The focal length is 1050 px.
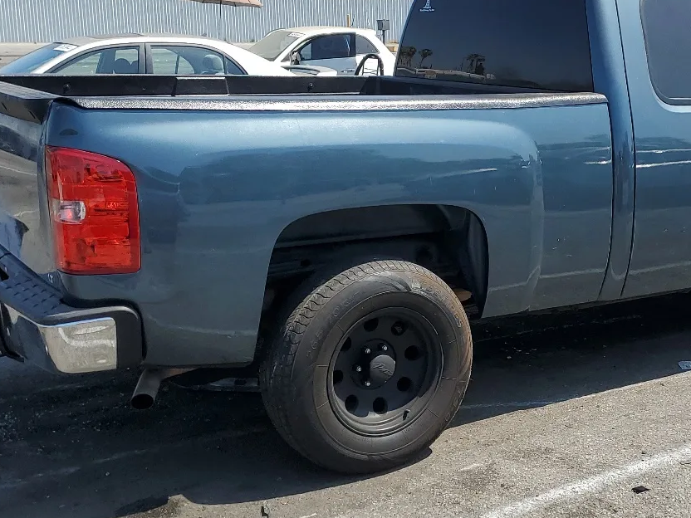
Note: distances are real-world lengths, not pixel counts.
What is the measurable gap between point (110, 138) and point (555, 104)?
191 centimetres

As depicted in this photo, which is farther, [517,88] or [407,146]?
[517,88]

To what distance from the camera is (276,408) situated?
4.03 m

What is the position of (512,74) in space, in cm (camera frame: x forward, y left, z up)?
(512, -83, 91)

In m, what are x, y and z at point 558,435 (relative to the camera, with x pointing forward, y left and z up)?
(4.67, -0.96, -0.80)

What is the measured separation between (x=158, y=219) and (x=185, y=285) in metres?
0.26

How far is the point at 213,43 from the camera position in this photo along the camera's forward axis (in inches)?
395

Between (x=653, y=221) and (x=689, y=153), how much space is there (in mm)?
385

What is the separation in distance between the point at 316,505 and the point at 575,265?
156cm

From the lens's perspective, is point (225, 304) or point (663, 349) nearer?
point (225, 304)

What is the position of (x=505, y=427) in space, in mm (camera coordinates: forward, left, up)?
(4783, -733, -776)

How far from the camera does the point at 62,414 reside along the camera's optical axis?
5.05m

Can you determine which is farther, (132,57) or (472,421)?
(132,57)

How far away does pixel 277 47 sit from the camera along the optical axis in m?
14.3

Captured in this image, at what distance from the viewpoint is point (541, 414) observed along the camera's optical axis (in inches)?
194

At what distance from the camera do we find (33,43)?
41.1m

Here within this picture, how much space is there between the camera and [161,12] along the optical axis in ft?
133

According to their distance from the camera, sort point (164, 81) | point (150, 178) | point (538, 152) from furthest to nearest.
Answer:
point (164, 81)
point (538, 152)
point (150, 178)

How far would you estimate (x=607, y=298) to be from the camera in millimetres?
4862

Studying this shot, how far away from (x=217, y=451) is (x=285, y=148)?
1.49 meters

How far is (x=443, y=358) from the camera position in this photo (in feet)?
14.1

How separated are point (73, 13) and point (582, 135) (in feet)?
127

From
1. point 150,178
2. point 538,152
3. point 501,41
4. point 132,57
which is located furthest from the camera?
point 132,57
